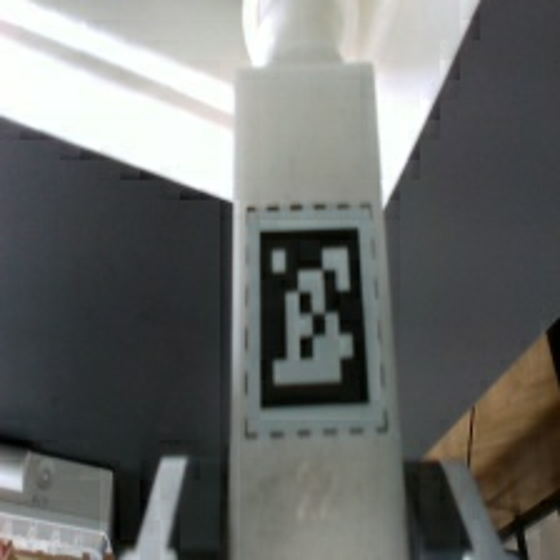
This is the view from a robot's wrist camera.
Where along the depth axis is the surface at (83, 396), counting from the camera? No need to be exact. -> Approximately 0.30 metres.
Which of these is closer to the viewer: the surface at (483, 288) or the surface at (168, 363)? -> The surface at (483, 288).
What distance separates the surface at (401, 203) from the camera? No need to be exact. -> Approximately 0.19 metres.
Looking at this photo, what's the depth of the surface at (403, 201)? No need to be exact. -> Approximately 0.19 metres.
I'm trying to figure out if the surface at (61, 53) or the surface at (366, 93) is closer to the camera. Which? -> The surface at (366, 93).
